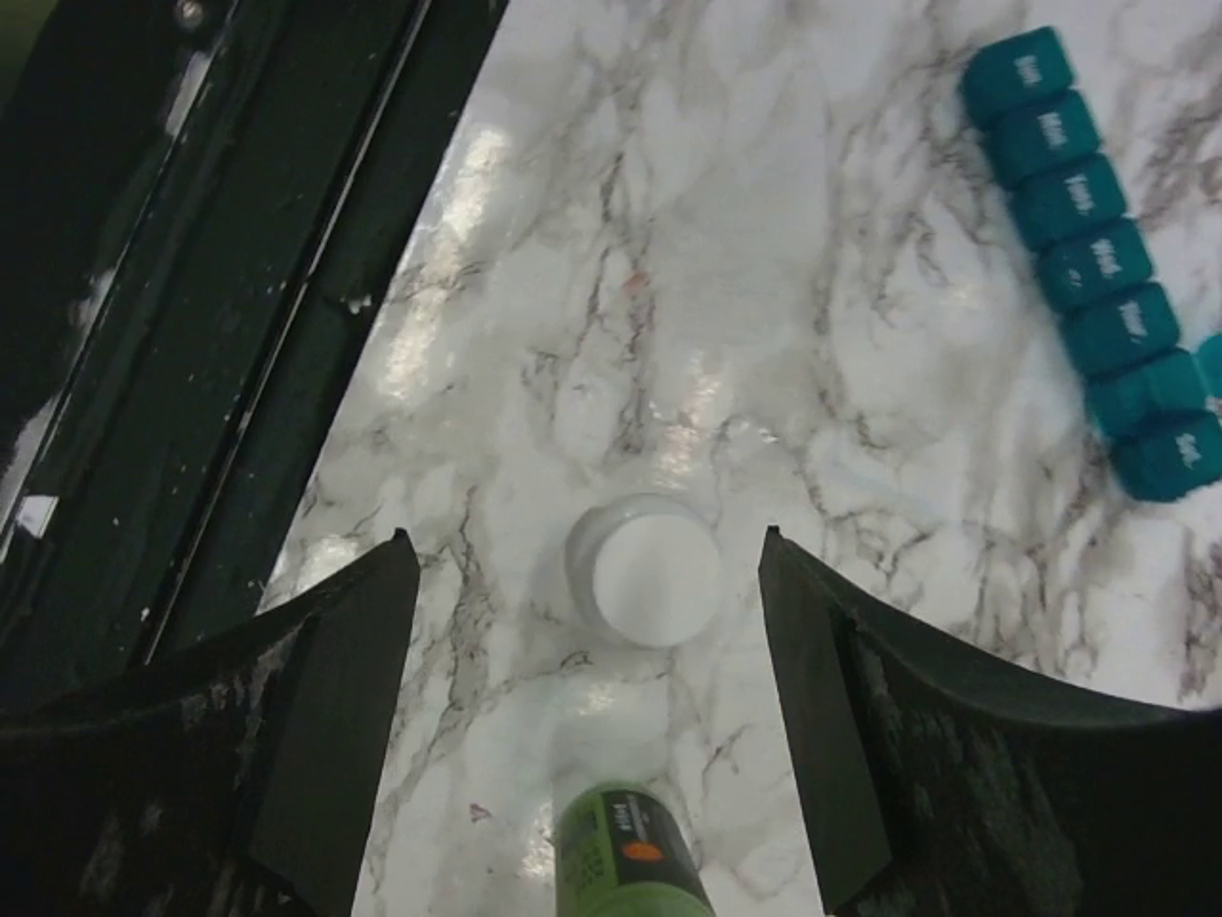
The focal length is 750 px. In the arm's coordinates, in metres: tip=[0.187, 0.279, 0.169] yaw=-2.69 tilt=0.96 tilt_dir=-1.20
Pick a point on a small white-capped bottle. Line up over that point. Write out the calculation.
Small white-capped bottle: pixel (646, 570)
Going straight down, the gripper lands at: (556, 545)
Gap right in the picture ~ 0.022 m
Gap up in the picture ~ -0.005 m
Picture right, in the arm's axes = (cos(yaw), sin(yaw)) = (cos(-2.69), sin(-2.69)) = (-0.900, -0.436)
Picture up, in the arm's axes = (-sin(yaw), cos(yaw)) = (0.436, -0.900)
Move = gap right * picture right + gap up * picture up = 0.022 * (-0.900, -0.436) + (-0.005) * (0.436, -0.900) = (-0.022, -0.005) m
Target = tip + move = (0.187, 0.279) + (-0.022, -0.005) = (0.165, 0.274) m
Distance to move = sqrt((-0.022)**2 + (-0.005)**2) = 0.023 m
Already lined up (within 0.02 m)? 0.023 >= 0.02, so no
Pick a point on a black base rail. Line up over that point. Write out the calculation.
Black base rail: pixel (170, 344)
Going straight down, the gripper lands at: (556, 545)
Gap right in the picture ~ -0.152 m
Gap up in the picture ~ 0.079 m
Picture right, in the arm's axes = (cos(yaw), sin(yaw)) = (cos(-2.69), sin(-2.69)) = (-0.900, -0.436)
Picture up, in the arm's axes = (-sin(yaw), cos(yaw)) = (0.436, -0.900)
Move = gap right * picture right + gap up * picture up = -0.152 * (-0.900, -0.436) + 0.079 * (0.436, -0.900) = (0.171, -0.005) m
Target = tip + move = (0.187, 0.279) + (0.171, -0.005) = (0.358, 0.274) m
Distance to move = sqrt(0.171**2 + (-0.005)**2) = 0.171 m
Already lined up (within 0.02 m)? 0.171 >= 0.02, so no
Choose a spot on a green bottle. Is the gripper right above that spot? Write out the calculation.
Green bottle: pixel (623, 864)
Going straight down, the gripper lands at: (556, 545)
Gap right in the picture ~ 0.017 m
Gap up in the picture ~ -0.096 m
Picture right, in the arm's axes = (cos(yaw), sin(yaw)) = (cos(-2.69), sin(-2.69)) = (-0.900, -0.436)
Picture up, in the arm's axes = (-sin(yaw), cos(yaw)) = (0.436, -0.900)
Move = gap right * picture right + gap up * picture up = 0.017 * (-0.900, -0.436) + (-0.096) * (0.436, -0.900) = (-0.057, 0.079) m
Target = tip + move = (0.187, 0.279) + (-0.057, 0.079) = (0.130, 0.358) m
Distance to move = sqrt((-0.057)**2 + 0.079**2) = 0.097 m
Lined up (within 0.02 m)? 0.097 >= 0.02, so no
